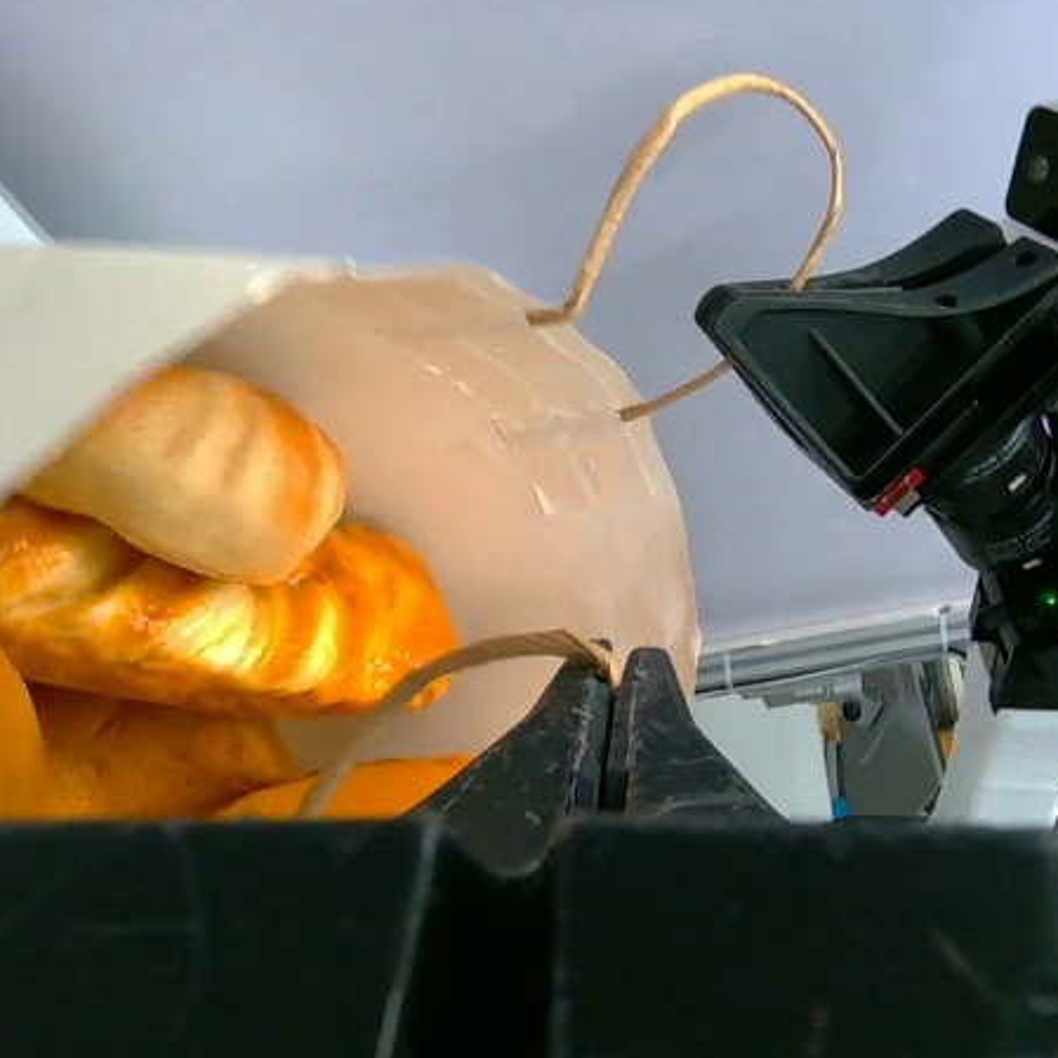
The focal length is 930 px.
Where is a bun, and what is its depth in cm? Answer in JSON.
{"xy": [201, 467], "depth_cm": 20.6}
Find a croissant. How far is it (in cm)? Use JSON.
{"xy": [93, 616], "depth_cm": 20.7}
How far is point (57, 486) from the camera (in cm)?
19.7
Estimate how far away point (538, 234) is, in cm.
56.2
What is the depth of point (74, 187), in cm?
51.9
